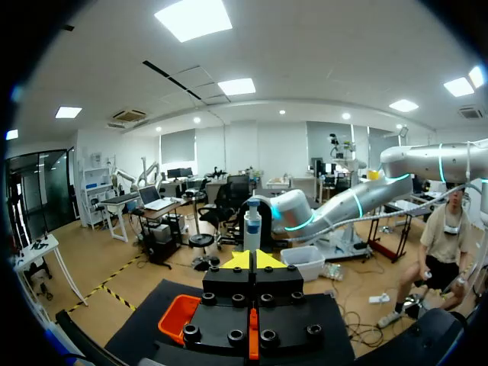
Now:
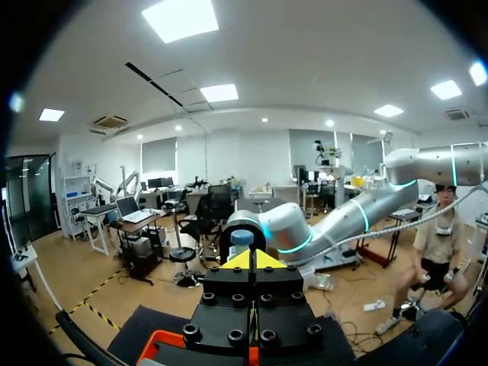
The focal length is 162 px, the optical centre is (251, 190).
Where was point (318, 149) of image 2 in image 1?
[333, 142]
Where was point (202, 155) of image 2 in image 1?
[221, 145]
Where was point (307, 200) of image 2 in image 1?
[324, 192]
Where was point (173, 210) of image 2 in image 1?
[193, 199]
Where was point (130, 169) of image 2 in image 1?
[150, 160]
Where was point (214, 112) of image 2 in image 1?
[232, 105]
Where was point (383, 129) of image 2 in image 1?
[399, 123]
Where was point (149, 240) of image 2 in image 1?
[169, 227]
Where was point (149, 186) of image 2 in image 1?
[168, 176]
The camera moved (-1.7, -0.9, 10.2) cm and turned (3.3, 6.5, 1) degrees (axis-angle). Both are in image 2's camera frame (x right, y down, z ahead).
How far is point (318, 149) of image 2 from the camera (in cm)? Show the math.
In image 1: (333, 142)
Lens distortion: too large to triangulate
Depth by eye ≈ 182.0 cm
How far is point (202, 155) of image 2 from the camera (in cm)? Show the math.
In image 1: (221, 145)
Lens distortion: small
Corrected for the turn = (221, 145) rotated by (-3.3, -6.5, -1) degrees = (201, 154)
Disparity in x = 201 − 202 = -1 px, too small to triangulate
Depth by eye ≈ 482.2 cm
